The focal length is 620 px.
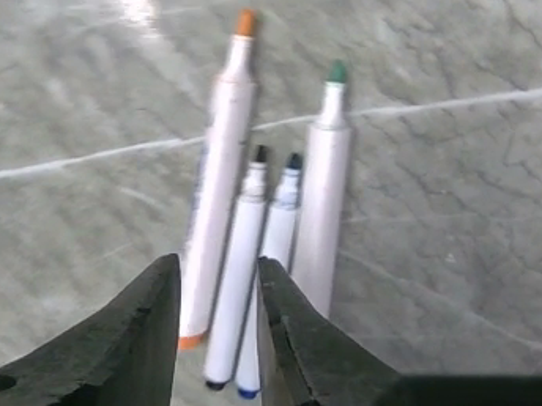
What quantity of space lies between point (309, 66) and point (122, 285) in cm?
10.0

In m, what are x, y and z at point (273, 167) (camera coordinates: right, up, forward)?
(0.001, 0.011, 0.197)

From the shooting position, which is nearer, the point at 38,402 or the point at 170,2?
the point at 38,402

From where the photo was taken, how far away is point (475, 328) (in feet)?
0.666

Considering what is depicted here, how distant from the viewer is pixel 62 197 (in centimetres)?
21.1

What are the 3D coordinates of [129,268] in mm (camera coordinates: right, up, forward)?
(-50, -23, 215)

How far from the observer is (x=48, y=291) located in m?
0.223

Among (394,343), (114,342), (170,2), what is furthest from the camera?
(394,343)

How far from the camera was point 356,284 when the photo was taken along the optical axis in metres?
0.204

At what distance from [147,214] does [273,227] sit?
0.145ft

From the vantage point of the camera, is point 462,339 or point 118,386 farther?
point 462,339

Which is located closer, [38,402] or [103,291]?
[38,402]

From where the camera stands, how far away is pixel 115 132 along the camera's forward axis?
201 mm

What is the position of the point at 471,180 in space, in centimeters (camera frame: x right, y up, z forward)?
(6.0, 0.7, 18.9)

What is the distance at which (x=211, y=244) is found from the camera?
201mm

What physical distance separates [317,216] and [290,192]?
11 millimetres

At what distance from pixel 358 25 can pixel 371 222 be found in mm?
60

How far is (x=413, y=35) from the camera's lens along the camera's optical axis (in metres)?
0.179

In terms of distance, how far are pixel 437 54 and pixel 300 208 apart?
61mm

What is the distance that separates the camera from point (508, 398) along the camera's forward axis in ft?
0.112

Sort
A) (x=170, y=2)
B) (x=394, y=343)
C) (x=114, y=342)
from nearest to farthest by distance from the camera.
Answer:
1. (x=114, y=342)
2. (x=170, y=2)
3. (x=394, y=343)

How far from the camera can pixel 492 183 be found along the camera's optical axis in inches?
7.42
